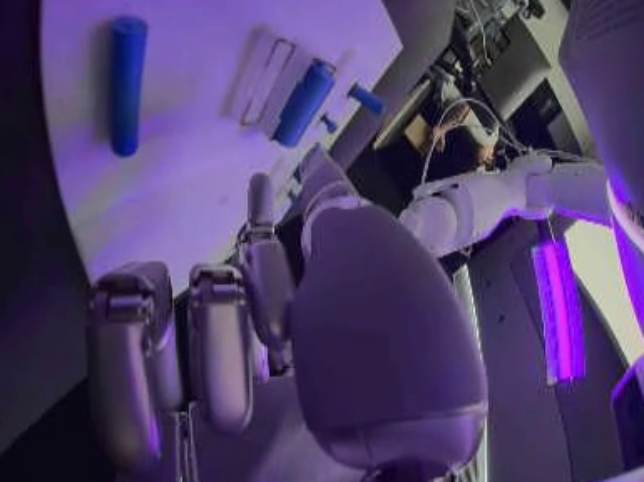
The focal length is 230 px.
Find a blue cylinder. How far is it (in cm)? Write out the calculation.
Position in the image: (308, 96)
Opposite edges: (291, 96), (317, 112)
Size in the image = sqrt((317 - 291)**2 + (112 - 96)**2) = 31 px
Real size ~ 2.2 cm
Depth = focal length * real size / size in the image = 230 * 2.2 / 31 = 16.3 cm
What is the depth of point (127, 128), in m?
0.074
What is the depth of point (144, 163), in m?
0.111
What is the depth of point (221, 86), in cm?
11.9
